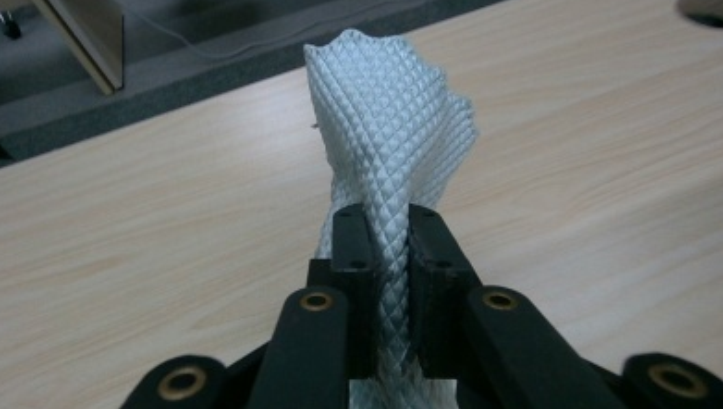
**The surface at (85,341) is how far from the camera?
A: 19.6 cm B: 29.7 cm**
A

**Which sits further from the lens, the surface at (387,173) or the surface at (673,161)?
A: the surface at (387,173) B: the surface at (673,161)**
B

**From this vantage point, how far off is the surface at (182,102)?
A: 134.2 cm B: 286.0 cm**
A

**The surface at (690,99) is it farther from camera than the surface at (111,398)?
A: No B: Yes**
B

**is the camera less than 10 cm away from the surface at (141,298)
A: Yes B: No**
B

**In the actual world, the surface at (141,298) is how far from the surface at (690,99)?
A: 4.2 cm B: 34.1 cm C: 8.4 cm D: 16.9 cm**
B

